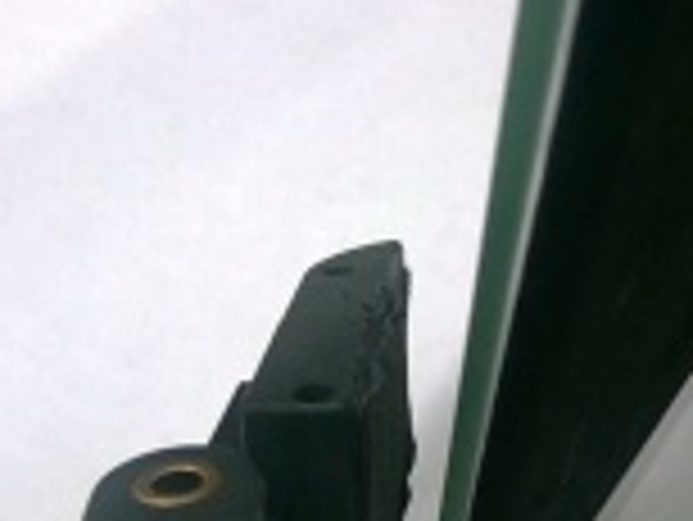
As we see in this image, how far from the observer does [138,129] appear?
0.237 meters

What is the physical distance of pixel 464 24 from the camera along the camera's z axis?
0.253 metres

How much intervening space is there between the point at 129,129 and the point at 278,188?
0.141 feet

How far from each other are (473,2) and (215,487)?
0.209 meters

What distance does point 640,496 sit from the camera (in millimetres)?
147

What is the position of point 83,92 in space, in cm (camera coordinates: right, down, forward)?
(-6.0, -3.9, 25.0)

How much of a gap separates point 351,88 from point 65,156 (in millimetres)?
65

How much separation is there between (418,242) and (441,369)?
0.033 m

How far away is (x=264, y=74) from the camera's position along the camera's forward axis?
247 millimetres

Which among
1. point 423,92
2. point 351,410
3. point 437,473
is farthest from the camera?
point 423,92

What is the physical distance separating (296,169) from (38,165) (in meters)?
0.057

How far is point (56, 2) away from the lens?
285 mm

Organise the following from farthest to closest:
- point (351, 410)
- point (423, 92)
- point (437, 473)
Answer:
1. point (423, 92)
2. point (437, 473)
3. point (351, 410)

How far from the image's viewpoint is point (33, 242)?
21.2 cm

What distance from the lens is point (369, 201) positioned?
20.8 cm

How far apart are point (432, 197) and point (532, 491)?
0.372 feet

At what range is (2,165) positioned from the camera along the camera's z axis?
0.233m

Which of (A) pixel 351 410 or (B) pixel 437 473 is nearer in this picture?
(A) pixel 351 410

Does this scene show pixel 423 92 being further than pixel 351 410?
Yes

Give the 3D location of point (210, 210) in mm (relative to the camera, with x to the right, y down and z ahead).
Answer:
(-27, -10, 213)

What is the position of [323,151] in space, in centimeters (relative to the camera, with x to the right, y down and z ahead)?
(-0.4, -2.3, 22.3)

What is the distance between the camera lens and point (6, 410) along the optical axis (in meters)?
0.180
